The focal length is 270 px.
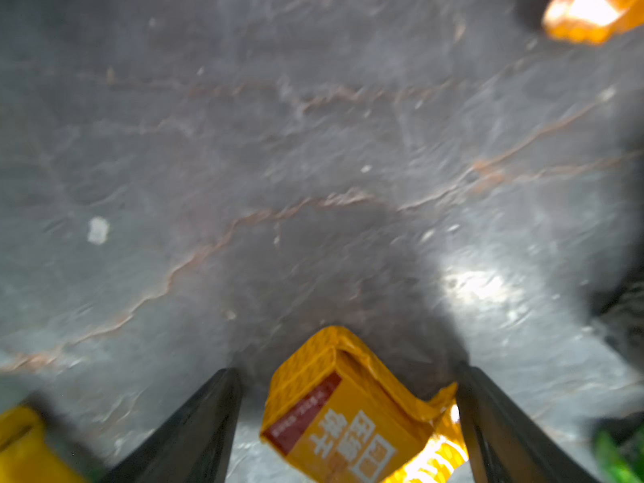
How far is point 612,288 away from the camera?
0.082 m

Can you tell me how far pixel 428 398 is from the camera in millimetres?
97

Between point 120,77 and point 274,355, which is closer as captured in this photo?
point 120,77

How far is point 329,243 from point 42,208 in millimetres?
88

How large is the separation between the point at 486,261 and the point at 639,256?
49 mm

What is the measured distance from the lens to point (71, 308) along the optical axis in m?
0.097

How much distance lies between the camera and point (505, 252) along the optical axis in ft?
0.267

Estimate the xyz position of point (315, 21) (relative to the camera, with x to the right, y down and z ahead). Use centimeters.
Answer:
(-0.1, -5.4, 6.9)

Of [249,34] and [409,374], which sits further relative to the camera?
[409,374]

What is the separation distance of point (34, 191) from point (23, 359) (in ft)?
0.191

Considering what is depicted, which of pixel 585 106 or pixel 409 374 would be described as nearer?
pixel 585 106

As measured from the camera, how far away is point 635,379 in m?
0.090

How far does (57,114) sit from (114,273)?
0.148ft

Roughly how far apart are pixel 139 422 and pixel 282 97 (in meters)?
0.121

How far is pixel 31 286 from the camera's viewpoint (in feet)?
0.313

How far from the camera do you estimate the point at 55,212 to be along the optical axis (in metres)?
0.088

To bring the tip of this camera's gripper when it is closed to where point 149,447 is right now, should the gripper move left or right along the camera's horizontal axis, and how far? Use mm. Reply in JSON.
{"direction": "left", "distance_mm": 47}

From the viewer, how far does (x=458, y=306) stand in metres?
0.087

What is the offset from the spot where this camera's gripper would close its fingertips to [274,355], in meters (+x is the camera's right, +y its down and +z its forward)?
(-0.023, -0.011, 0.000)

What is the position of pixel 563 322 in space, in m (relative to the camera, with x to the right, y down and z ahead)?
(0.082, 0.026, 0.086)

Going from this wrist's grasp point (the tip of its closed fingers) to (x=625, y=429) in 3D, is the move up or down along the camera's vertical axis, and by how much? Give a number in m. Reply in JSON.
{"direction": "down", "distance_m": 0.019}

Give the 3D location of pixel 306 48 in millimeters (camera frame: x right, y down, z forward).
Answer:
(-4, -48, 71)

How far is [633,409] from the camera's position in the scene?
0.093 meters

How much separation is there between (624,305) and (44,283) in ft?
0.606

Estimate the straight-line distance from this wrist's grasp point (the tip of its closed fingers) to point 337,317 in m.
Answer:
0.025
